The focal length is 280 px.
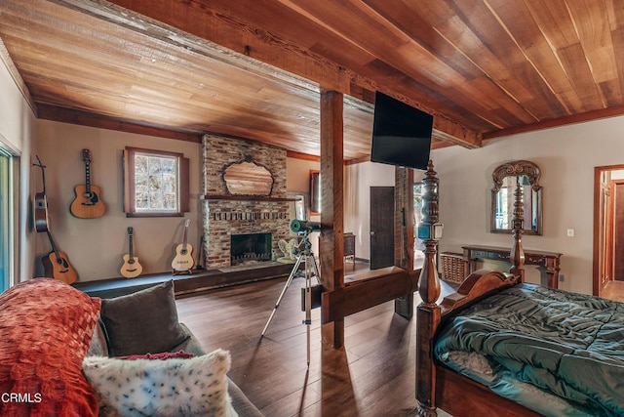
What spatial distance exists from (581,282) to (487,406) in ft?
12.1

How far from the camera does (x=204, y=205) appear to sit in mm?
5129

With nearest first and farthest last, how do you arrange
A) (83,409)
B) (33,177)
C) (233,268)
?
(83,409)
(33,177)
(233,268)

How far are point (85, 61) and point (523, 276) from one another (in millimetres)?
4612

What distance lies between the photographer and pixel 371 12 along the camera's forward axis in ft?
6.00

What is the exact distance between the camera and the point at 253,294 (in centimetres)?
436

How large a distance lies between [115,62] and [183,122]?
6.25 feet

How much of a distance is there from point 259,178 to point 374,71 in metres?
3.49

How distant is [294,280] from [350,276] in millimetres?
2195

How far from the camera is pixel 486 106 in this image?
356cm

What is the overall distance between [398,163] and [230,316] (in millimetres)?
2643

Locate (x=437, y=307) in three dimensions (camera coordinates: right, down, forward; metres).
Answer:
(0.80, 0.63, 1.81)

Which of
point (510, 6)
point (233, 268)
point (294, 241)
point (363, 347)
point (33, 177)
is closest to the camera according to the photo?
point (510, 6)

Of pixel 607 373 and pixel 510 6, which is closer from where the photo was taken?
pixel 607 373

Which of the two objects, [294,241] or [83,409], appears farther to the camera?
[294,241]

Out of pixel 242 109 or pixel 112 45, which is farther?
pixel 242 109

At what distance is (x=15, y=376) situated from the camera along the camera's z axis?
72cm

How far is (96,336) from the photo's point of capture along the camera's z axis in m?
1.44

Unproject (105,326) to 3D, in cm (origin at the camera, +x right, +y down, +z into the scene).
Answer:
(-120, 68, 164)

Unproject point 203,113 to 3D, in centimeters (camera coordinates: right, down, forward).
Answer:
(-151, -131, 392)

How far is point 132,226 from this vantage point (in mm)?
4500

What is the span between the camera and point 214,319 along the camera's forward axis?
337 centimetres

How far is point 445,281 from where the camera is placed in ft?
16.7
